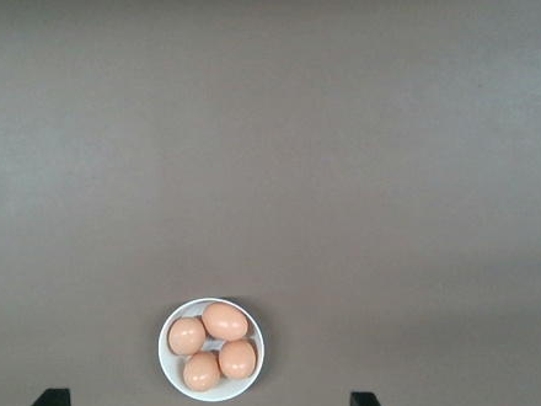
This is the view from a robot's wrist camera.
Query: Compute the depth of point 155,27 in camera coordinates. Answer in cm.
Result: 55.1
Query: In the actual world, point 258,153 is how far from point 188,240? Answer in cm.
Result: 13.1
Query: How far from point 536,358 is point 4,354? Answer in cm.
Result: 64.0
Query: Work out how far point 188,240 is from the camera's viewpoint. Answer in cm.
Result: 55.7
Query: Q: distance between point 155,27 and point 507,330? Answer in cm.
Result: 53.8
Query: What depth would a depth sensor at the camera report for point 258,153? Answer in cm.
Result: 55.5
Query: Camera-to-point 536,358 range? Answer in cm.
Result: 56.0
